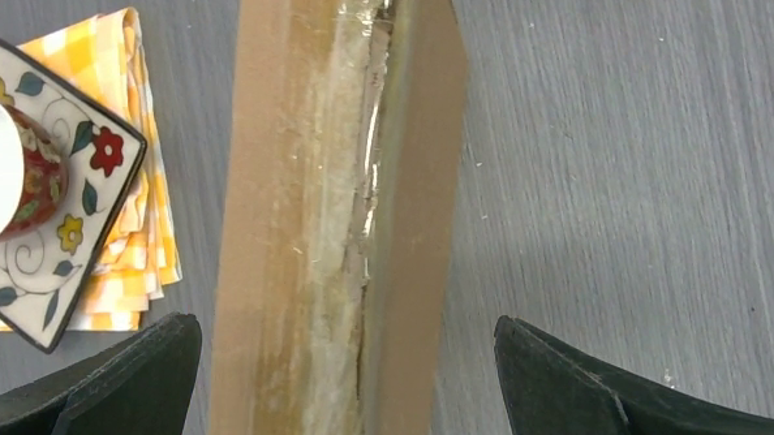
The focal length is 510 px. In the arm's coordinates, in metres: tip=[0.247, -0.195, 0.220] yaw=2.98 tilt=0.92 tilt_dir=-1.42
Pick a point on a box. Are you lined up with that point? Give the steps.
Box: at (331, 278)
Going straight down, the gripper lands at: (380, 316)
Error right in the image ≈ -0.015 m
Error up in the image ≈ 0.013 m
Image right, in the arm's axes = (cos(yaw), sin(yaw)) = (cos(2.98), sin(2.98)) = (-0.987, 0.161)
Image up, in the arm's axes = (-sin(yaw), cos(yaw)) = (-0.161, -0.987)
Move = error right × image right + error up × image up = -0.015 × (-0.987, 0.161) + 0.013 × (-0.161, -0.987) = (0.013, -0.015) m
Goal = tip + move = (0.247, -0.195) + (0.013, -0.015) = (0.260, -0.210) m
Length of the move = √(0.013² + (-0.015)²) = 0.01985 m
Lined up (within 0.02 m)? 0.01985 < 0.02, so yes
